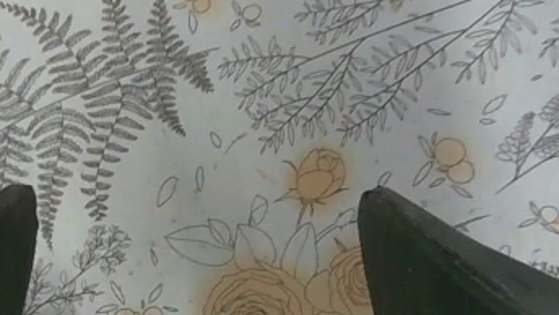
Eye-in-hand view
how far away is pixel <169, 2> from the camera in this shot Approximately 0.264 metres
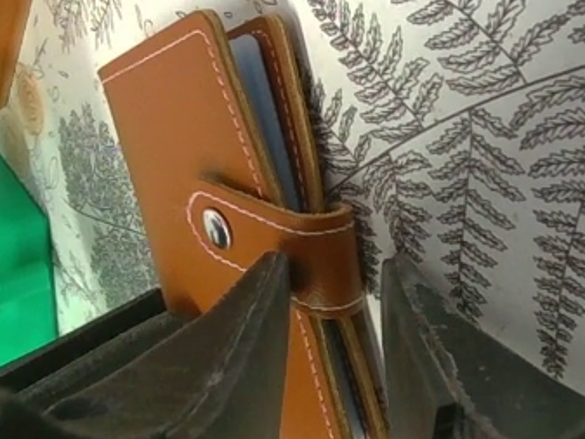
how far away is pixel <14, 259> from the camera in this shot Approximately 0.332 metres
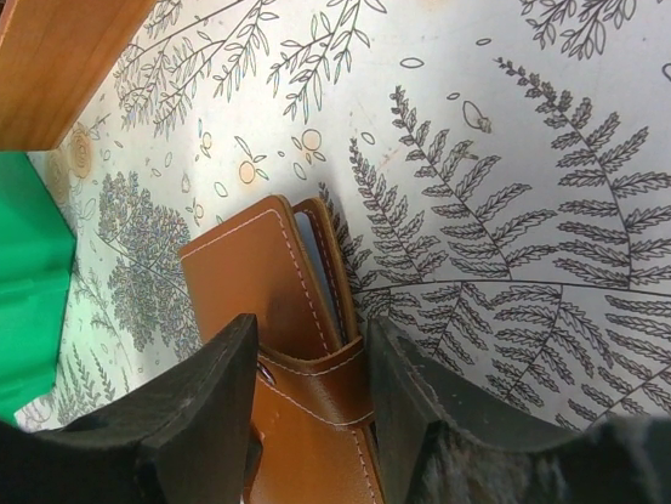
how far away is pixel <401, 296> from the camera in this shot Approximately 0.146 metres
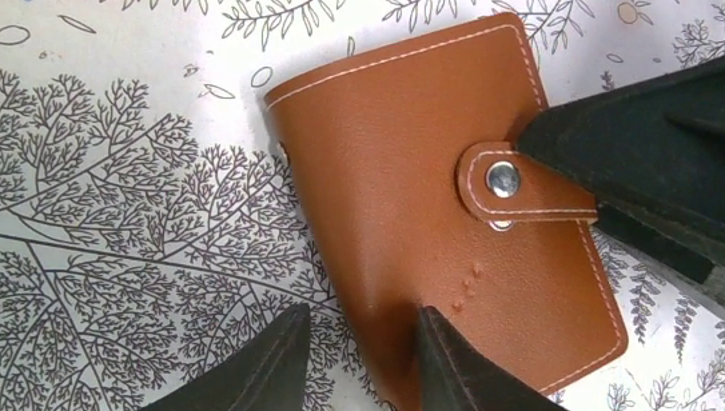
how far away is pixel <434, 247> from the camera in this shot Approximately 0.151 metres
